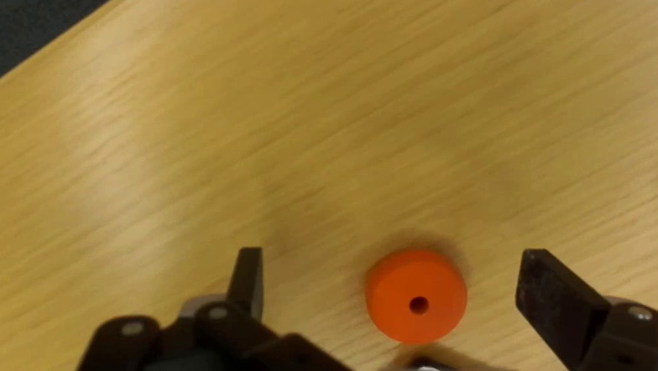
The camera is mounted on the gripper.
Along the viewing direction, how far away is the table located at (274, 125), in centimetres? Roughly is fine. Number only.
16
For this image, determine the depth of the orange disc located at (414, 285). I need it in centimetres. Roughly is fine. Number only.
17
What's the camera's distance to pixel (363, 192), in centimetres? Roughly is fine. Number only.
17
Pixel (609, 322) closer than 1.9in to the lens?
No
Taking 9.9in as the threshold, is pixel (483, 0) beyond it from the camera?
No
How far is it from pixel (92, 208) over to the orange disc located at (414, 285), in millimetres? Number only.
121
